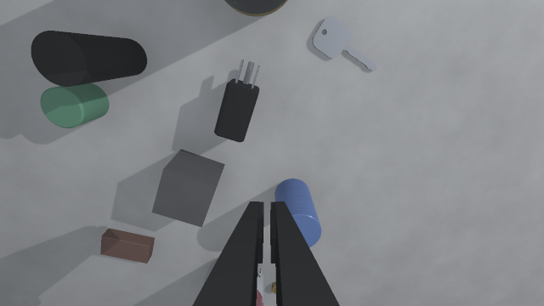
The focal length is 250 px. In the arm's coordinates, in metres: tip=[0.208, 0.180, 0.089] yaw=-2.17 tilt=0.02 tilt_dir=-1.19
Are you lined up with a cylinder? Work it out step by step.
Cylinder: at (300, 207)
Going straight down, the gripper lands at: (266, 141)
Error right in the picture ≈ 0.027 m
Error up in the picture ≈ -0.038 m
Picture right, in the arm's axes = (cos(yaw), sin(yaw)) = (cos(-2.17), sin(-2.17)) = (-0.564, -0.826)
Picture up, in the arm's axes = (-sin(yaw), cos(yaw)) = (0.826, -0.564)
Move = error right × picture right + error up × picture up = 0.027 × (-0.564, -0.826) + (-0.038) × (0.826, -0.564) = (-0.047, -0.001) m
New position = tip + move = (0.208, 0.180) + (-0.047, -0.001) = (0.161, 0.179) m
Distance to move = √((-0.047)² + (-0.001)²) = 0.047 m
Lined up (within 0.02 m)? 0.047 ≥ 0.02, so no
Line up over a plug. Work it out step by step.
Plug: at (237, 105)
Going straight down, the gripper lands at: (266, 141)
Error right in the picture ≈ -0.021 m
Error up in the picture ≈ 0.040 m
Picture right, in the arm's axes = (cos(yaw), sin(yaw)) = (cos(-2.17), sin(-2.17)) = (-0.564, -0.826)
Picture up, in the arm's axes = (-sin(yaw), cos(yaw)) = (0.826, -0.564)
Move = error right × picture right + error up × picture up = -0.021 × (-0.564, -0.826) + 0.040 × (0.826, -0.564) = (0.045, -0.005) m
New position = tip + move = (0.208, 0.180) + (0.045, -0.005) = (0.253, 0.175) m
Distance to move = √(0.045² + (-0.005)²) = 0.045 m
Lined up before moving (within 0.02 m)? 0.045 ≥ 0.02, so no
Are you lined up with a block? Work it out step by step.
Block: at (187, 188)
Going straight down, the gripper lands at: (266, 141)
Error right in the picture ≈ -0.064 m
Error up in the picture ≈ -0.025 m
Picture right, in the arm's axes = (cos(yaw), sin(yaw)) = (cos(-2.17), sin(-2.17)) = (-0.564, -0.826)
Picture up, in the arm's axes = (-sin(yaw), cos(yaw)) = (0.826, -0.564)
Move = error right × picture right + error up × picture up = -0.064 × (-0.564, -0.826) + (-0.025) × (0.826, -0.564) = (0.015, 0.067) m
New position = tip + move = (0.208, 0.180) + (0.015, 0.067) = (0.223, 0.247) m
Distance to move = √(0.015² + 0.067²) = 0.069 m
Lined up (within 0.02 m)? 0.069 ≥ 0.02, so no
